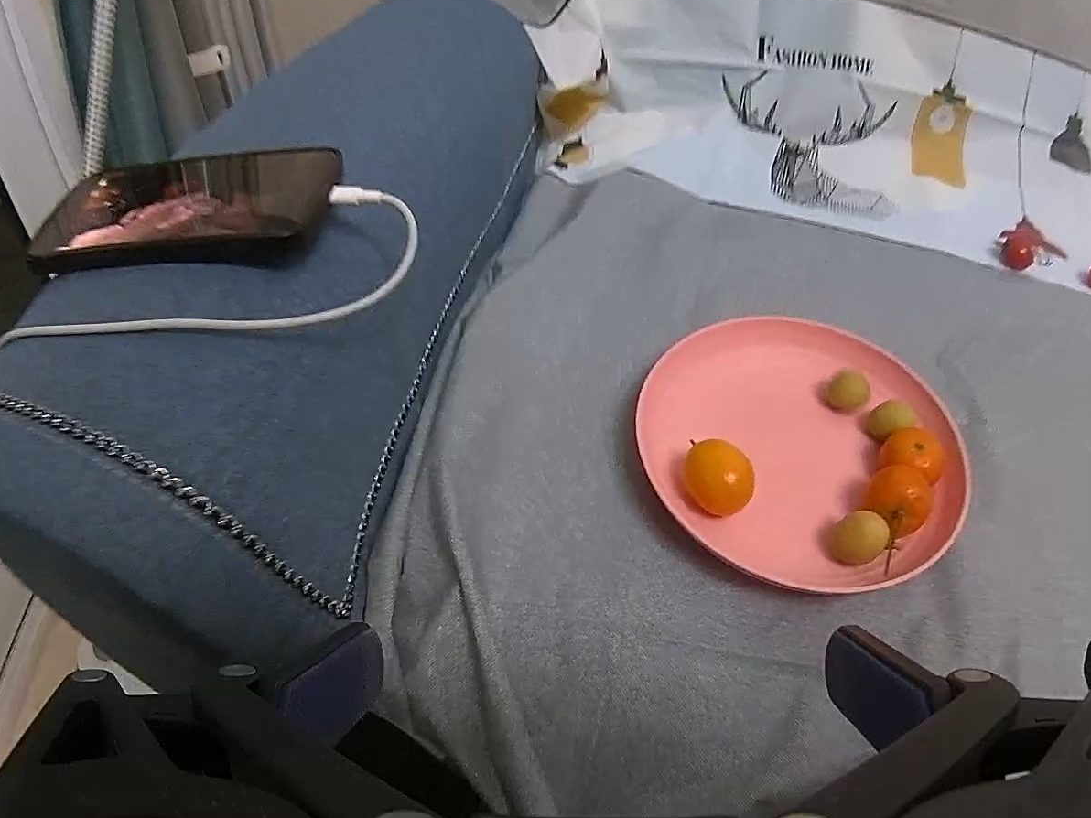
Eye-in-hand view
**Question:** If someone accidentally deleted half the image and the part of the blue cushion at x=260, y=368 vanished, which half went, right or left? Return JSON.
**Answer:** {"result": "left"}

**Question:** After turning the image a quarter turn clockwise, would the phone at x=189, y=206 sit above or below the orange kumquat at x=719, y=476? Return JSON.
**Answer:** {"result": "above"}

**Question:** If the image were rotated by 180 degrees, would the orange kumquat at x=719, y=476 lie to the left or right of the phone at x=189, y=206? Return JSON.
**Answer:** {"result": "left"}

